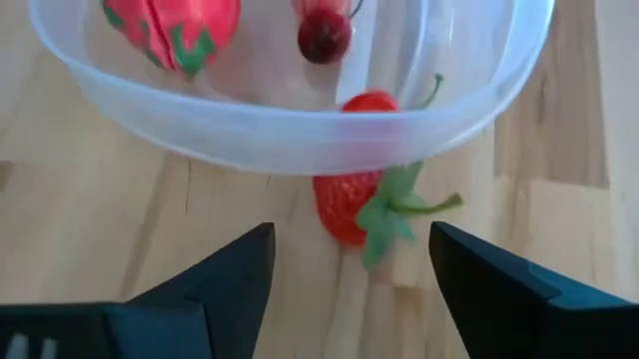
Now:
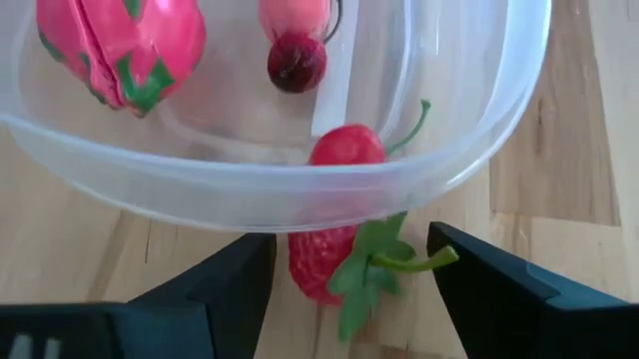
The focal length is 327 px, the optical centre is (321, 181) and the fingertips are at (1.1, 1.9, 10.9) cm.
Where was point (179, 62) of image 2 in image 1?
[220, 32]
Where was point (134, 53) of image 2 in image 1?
[184, 22]
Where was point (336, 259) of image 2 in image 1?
[361, 202]
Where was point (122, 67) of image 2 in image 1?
[174, 34]
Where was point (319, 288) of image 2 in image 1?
[345, 228]
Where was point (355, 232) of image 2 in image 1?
[378, 179]
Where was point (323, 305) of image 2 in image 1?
[346, 246]
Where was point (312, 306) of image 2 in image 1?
[334, 249]
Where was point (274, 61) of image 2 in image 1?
[304, 35]
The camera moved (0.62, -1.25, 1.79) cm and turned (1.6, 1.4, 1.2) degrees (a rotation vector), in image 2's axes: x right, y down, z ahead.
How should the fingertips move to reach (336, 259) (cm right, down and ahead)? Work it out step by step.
Match in image 1: (361, 202)
Lens distortion: small
Without the rotation = (361, 202) rotated by (-1.6, -1.4, -1.2) degrees = (354, 210)
Shift in y = 210 − 259 = -49 px
Pixels from centre = 210 − 181 = 29 px
Depth = (focal length × move down − pixels from centre × move ahead) / shift = (327 × (-1.25) − 29 × 1.79) / (-49) = (-408.75 − 51.91) / (-49) = -460.66 / (-49) = 9.4 cm
Right of the camera = (x − centre x) × depth / focal length = (336 − 321) × 9.4 / 327 = 0.4 cm
Down from the camera = (y − centre y) × depth / focal length = (259 − 181) × 9.4 / 327 = 2.2 cm
From the fingertips = (right, down, depth) − fingertips = (0.4, 2.2, 9.4) − (1.1, 1.9, 10.9) = (-0.7, 0.3, -1.5) cm
Is that point where the fingertips would close? yes
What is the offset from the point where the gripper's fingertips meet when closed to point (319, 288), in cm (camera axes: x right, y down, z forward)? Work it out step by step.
Match in image 1: (345, 228)
Lens distortion: small
Without the rotation = (345, 228) rotated by (-1.6, -1.4, -1.2) degrees = (338, 237)
Shift in y = 237 − 288 = -51 px
Pixels from centre = 237 − 181 = 56 px
Depth = (focal length × move down − pixels from centre × move ahead) / shift = (327 × (-1.25) − 56 × 1.79) / (-51) = (-408.75 − 100.24) / (-51) = -508.99 / (-51) = 10.0 cm
Right of the camera = (x − centre x) × depth / focal length = (319 − 321) × 10.0 / 327 = -0.1 cm
Down from the camera = (y − centre y) × depth / focal length = (288 − 181) × 10.0 / 327 = 3.3 cm
From the fingertips = (right, down, depth) − fingertips = (-0.1, 3.3, 10.0) − (1.1, 1.9, 10.9) = (-1.2, 1.4, -0.9) cm
Is that point where the fingertips would close? maybe
